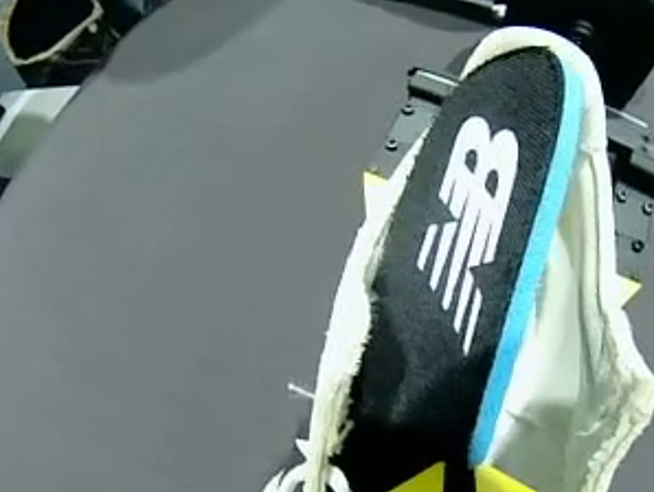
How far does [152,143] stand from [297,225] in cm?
13.4

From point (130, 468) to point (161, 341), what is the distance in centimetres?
6.5

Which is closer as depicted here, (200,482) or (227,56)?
(200,482)

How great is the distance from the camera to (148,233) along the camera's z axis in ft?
0.85

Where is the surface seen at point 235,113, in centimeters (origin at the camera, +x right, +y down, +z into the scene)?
(-6.4, -8.8, 30.0)

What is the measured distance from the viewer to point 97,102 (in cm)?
34.4

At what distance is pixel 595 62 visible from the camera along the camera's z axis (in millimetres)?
158

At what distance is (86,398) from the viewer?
21.3 cm

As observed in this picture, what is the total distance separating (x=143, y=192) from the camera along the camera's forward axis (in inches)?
10.91

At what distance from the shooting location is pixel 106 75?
14.28 inches

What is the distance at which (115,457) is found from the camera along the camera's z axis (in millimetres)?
195

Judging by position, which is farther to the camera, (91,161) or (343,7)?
(343,7)

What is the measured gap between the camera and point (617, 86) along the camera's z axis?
0.542 ft

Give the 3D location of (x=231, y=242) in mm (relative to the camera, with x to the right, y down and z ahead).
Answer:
(-51, -2, 245)

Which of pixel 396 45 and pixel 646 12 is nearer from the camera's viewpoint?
pixel 646 12

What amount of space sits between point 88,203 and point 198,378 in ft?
0.50

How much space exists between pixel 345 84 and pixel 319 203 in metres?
0.10
